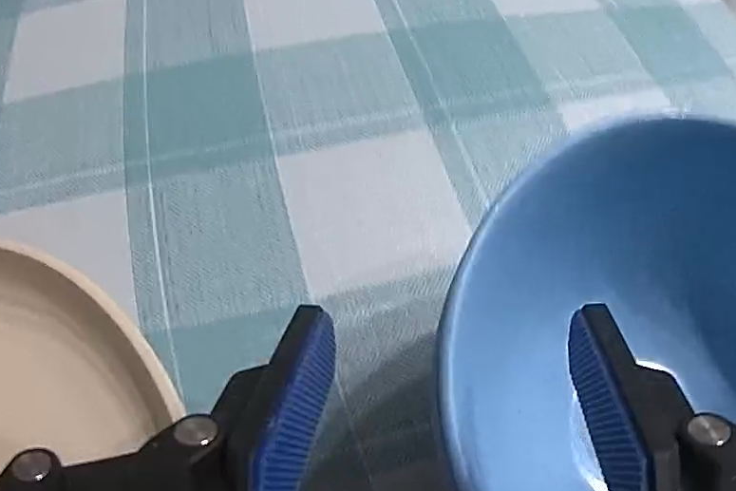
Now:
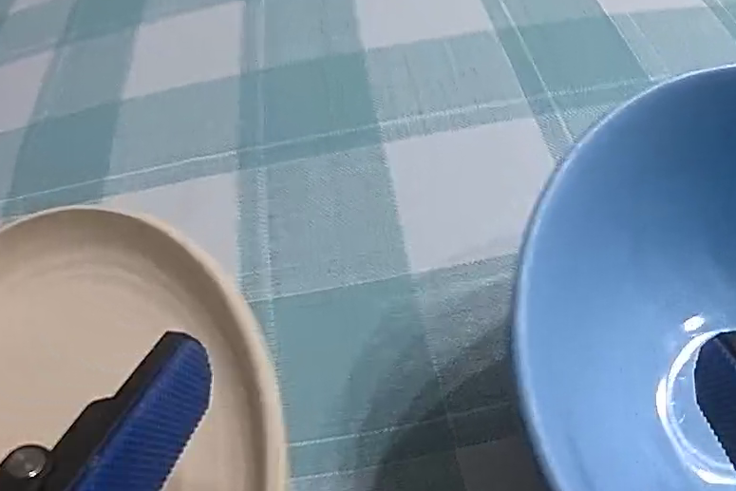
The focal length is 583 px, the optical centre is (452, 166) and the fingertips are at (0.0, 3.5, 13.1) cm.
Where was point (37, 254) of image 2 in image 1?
out of view
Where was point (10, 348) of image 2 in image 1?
out of view
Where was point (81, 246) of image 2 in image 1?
out of view
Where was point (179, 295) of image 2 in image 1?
[80, 333]
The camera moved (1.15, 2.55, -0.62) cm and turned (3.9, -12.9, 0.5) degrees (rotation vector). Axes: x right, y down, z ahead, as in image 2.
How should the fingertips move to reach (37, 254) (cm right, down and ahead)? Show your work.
Match in image 1: out of view, so can't triangulate
Estimated depth ≈ 20.3 cm
Right of the camera ≈ -17.9 cm
Down from the camera ≈ 3.8 cm
From the fingertips = (right, down, depth) − fingertips = (-17.9, 3.8, 20.3) − (0.0, 3.5, 13.1) = (-17.9, 0.3, 7.2) cm
Between the fingers? no
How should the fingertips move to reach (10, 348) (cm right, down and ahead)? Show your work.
Match in image 1: out of view, so can't triangulate
Estimated depth ≈ 19.0 cm
Right of the camera ≈ -19.2 cm
Down from the camera ≈ 7.9 cm
From the fingertips = (right, down, depth) − fingertips = (-19.2, 7.9, 19.0) − (0.0, 3.5, 13.1) = (-19.2, 4.4, 5.9) cm
Between the fingers? no
